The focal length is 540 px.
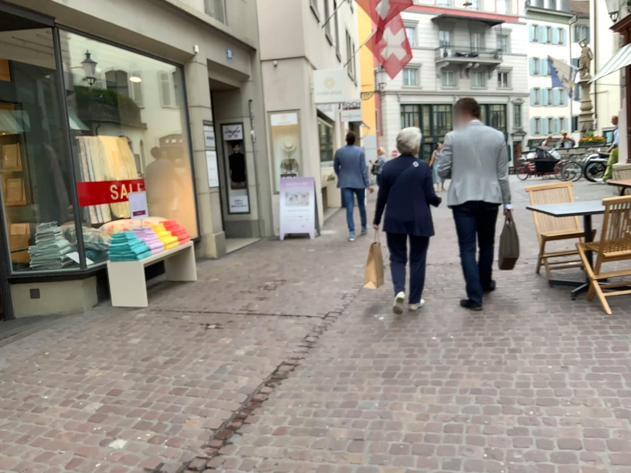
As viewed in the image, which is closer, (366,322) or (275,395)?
(275,395)

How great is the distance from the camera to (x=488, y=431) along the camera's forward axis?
8.84 ft

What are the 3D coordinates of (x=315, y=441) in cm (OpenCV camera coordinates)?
(0, 106, 281)

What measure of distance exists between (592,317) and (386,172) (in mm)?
1963

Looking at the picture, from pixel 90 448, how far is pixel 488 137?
374cm

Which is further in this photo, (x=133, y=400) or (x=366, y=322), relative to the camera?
(x=366, y=322)

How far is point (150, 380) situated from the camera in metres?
3.77

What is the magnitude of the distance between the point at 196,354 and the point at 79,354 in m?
0.95

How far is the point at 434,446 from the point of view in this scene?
2629 millimetres

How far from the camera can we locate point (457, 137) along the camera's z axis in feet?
15.2

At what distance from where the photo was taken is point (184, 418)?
323cm

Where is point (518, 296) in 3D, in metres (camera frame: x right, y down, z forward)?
(1.82, 0.54, 4.90)

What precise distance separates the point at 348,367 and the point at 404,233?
1466 millimetres

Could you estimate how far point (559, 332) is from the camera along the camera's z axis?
3.90 metres

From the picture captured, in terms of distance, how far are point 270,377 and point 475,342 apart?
147cm

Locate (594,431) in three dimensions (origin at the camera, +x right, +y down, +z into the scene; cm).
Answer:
(132, 92, 258)

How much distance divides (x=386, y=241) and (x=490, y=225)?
92cm

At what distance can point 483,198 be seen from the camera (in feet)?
15.3

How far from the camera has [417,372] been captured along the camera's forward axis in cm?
349

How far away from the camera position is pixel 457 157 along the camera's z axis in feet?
15.2
